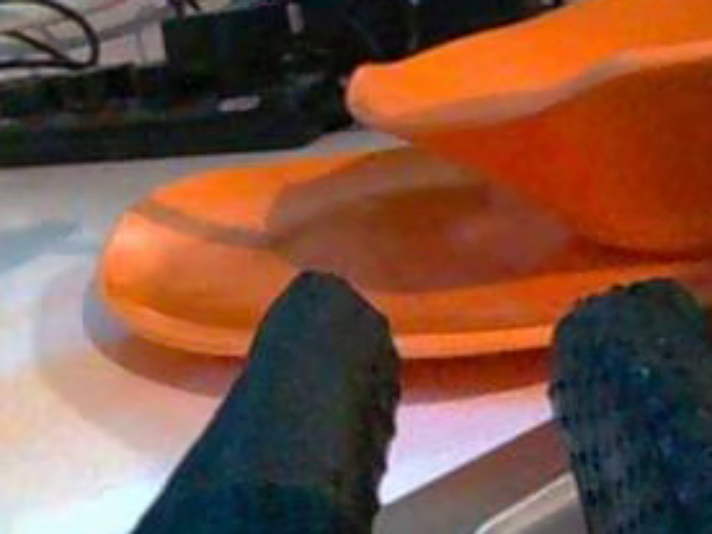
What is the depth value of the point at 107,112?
62.1 cm

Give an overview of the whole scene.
Two dark, textured gripper fingers reach in from the bottom of the view toward smooth orange objects that look like footwear, resting on a pale surface. Black equipment and a dark cable are visible in the background.

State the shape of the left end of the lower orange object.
Rounded and blunt

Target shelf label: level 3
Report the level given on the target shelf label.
The target shelf label gives level 3.

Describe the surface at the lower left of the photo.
It is a smooth, pale, whitish surface with soft shadows on it.

